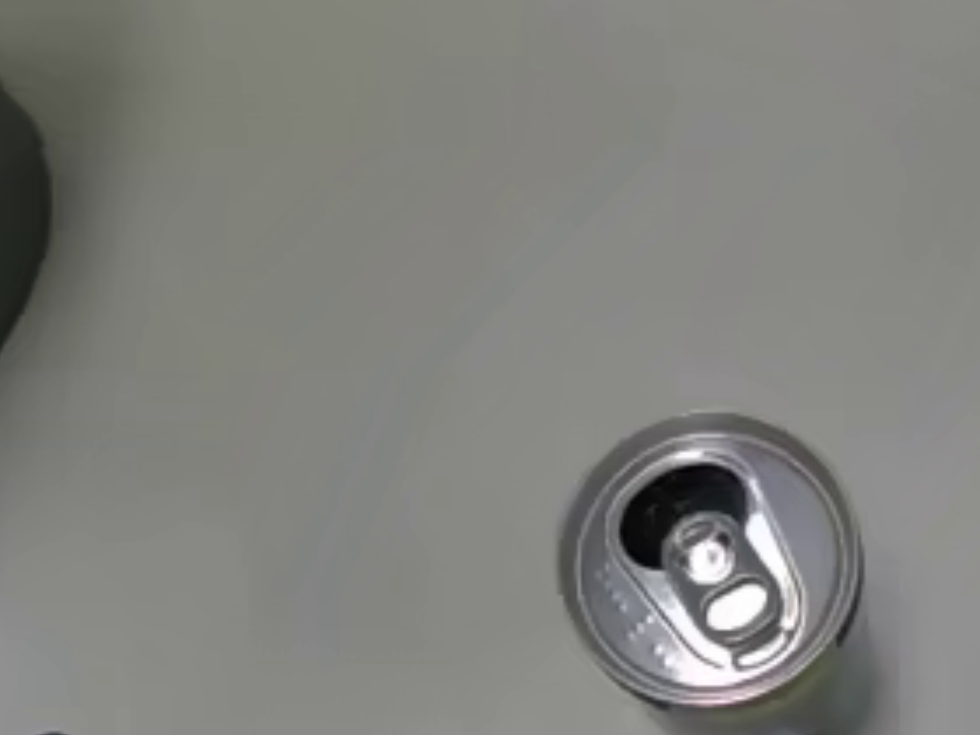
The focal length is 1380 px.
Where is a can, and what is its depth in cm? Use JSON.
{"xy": [733, 586], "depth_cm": 23.4}
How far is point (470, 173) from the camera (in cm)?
40.6
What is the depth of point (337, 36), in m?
0.44
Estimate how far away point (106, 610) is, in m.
0.37
